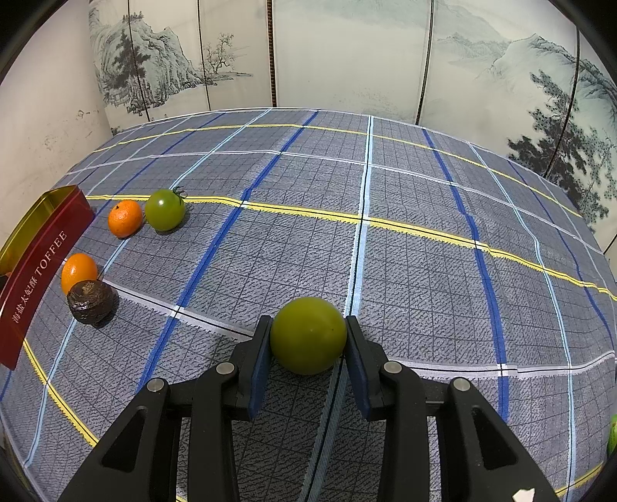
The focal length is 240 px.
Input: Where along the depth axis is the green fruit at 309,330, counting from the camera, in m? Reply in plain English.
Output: Looking through the camera, the green fruit at 309,330 is about 0.09 metres away.
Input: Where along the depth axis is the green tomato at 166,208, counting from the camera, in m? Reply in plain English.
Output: Looking through the camera, the green tomato at 166,208 is about 0.16 metres away.
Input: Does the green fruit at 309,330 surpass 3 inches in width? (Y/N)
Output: N
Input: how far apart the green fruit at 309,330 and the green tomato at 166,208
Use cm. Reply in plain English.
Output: Taking depth into account, the green fruit at 309,330 and the green tomato at 166,208 are 15 centimetres apart.
